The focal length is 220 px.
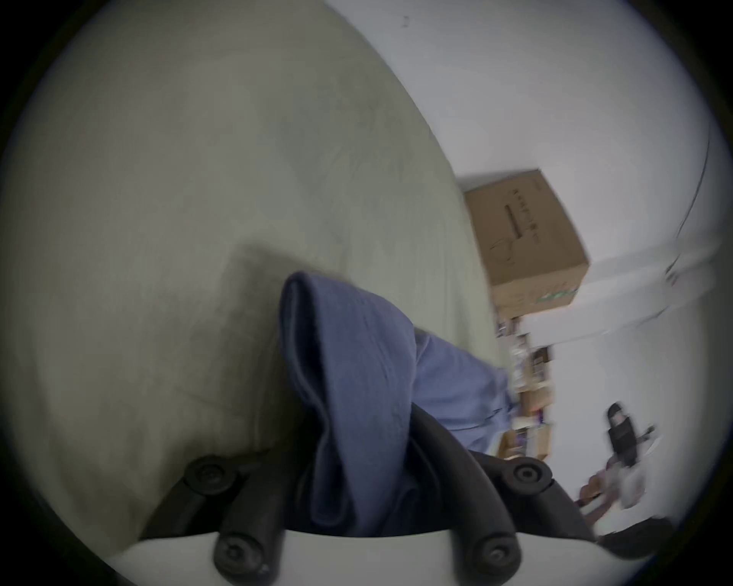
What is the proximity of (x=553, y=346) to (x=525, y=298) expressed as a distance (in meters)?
2.33

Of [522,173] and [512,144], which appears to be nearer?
[512,144]

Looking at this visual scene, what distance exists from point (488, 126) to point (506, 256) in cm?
60.4

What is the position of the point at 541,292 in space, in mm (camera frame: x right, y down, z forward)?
(807, -9, 797)

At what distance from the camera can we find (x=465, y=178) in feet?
3.22

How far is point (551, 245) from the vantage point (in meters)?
0.69

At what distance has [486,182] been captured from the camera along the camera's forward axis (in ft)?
3.20

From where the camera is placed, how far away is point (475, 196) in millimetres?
1019

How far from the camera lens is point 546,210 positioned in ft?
2.41

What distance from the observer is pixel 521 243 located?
2.571ft

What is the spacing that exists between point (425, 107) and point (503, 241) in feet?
2.23

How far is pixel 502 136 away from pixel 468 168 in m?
0.26

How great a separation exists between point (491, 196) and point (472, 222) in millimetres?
205

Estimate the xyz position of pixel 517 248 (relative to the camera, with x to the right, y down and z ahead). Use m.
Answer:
(0.658, -0.200, 0.790)

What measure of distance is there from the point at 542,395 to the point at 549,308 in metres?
1.57

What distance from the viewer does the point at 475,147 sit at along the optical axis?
79.1 cm

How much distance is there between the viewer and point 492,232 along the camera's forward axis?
0.89 m

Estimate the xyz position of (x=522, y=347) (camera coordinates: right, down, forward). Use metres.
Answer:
(0.943, 0.324, 1.071)

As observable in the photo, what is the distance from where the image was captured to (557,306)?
92.1 centimetres
